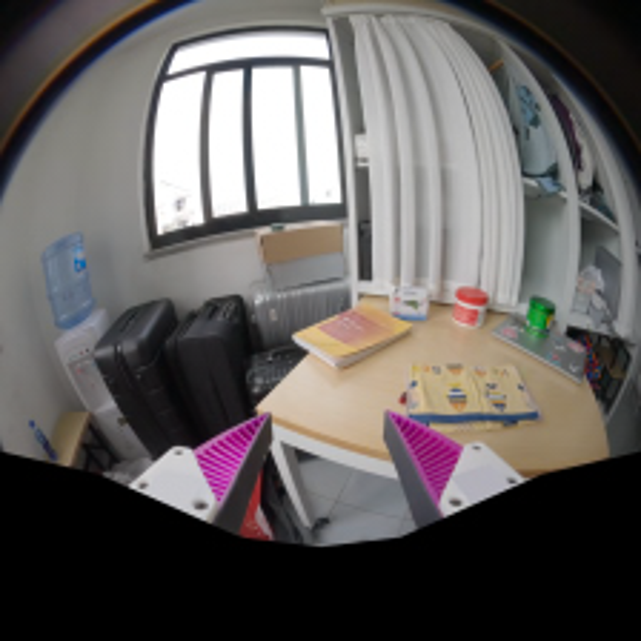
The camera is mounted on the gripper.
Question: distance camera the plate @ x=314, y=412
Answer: I can't see the plate here.

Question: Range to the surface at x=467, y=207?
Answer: 57.3 cm.

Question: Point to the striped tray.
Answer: I can't find the striped tray in this picture.

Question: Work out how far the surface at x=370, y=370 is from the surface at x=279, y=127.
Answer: 135.1 cm.

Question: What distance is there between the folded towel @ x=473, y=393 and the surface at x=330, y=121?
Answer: 152.7 cm.

